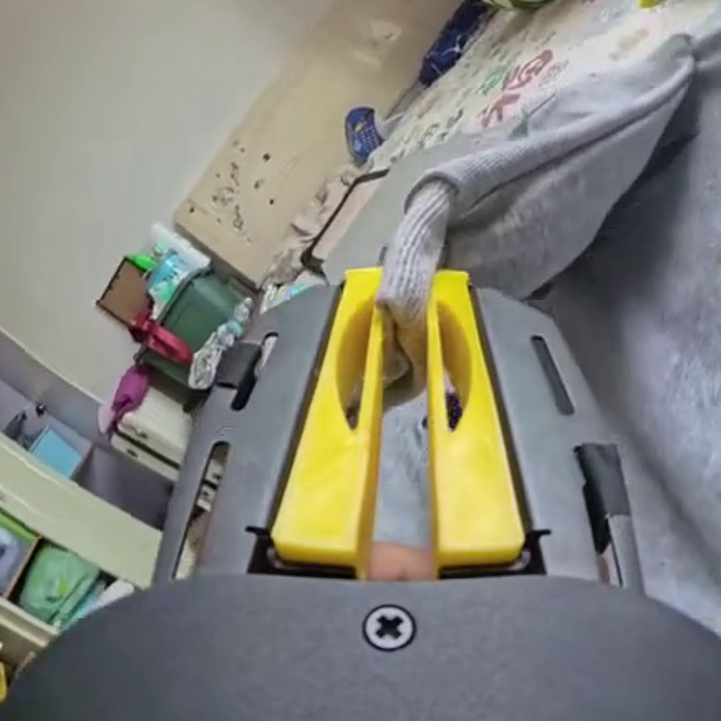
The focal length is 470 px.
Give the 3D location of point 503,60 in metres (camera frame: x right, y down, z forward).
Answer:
(0.604, -1.261, 1.648)

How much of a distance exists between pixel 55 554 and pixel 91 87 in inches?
140.21

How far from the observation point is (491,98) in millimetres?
1452

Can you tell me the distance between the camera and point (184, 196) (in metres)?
3.425

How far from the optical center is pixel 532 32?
1498 millimetres

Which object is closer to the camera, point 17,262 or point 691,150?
point 691,150

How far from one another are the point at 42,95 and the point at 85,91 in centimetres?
39.9

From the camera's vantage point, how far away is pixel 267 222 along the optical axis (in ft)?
11.515

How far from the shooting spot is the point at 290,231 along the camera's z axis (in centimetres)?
333.9

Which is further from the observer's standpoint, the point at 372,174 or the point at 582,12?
the point at 372,174

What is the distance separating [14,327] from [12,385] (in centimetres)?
59.2

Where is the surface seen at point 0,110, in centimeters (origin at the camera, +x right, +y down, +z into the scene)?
(-307.6, -186.6, 285.5)

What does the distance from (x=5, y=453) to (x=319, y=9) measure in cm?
431.4

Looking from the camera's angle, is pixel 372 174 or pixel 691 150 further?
pixel 372 174

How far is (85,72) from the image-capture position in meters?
2.911

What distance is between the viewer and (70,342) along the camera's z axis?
3.651 metres

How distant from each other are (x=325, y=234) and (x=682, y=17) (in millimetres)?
2395

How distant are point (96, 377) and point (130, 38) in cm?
281.7

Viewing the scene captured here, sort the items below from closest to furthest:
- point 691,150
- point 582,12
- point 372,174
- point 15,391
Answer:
point 691,150 < point 582,12 < point 372,174 < point 15,391

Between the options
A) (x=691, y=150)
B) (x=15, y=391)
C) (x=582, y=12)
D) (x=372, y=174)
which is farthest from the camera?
(x=15, y=391)

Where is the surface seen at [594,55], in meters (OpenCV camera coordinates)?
(0.585, -0.741, 0.899)

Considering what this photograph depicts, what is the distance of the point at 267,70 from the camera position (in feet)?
10.331

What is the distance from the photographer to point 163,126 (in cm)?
320.5
